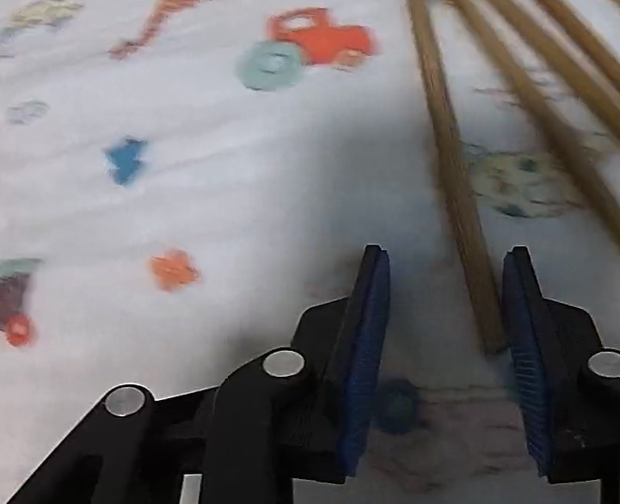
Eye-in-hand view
Taking the surface at (551, 288) as the reference, the surface at (388, 118) is farther away by 3.0 cm.
The distance from the camera to the surface at (36, 130) is 17.9 cm.
The surface at (22, 139) sits 17.9 cm from the camera.
The depth of the surface at (408, 305) is 12.8 cm.
